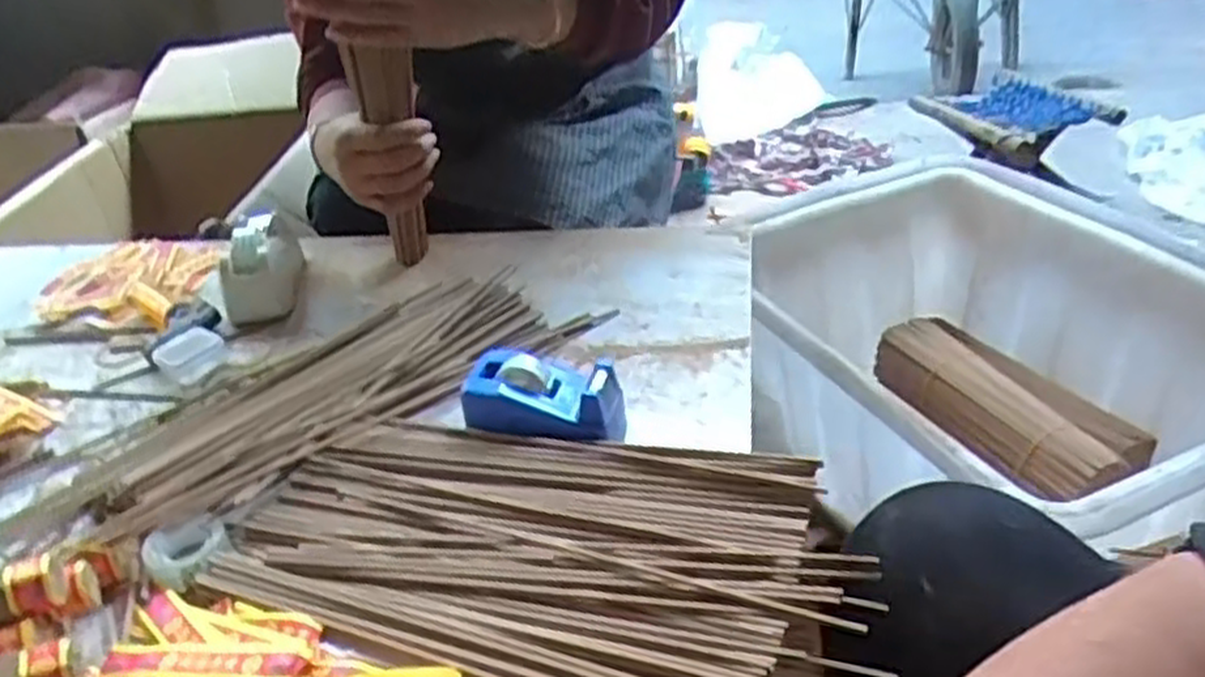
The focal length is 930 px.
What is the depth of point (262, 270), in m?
0.792
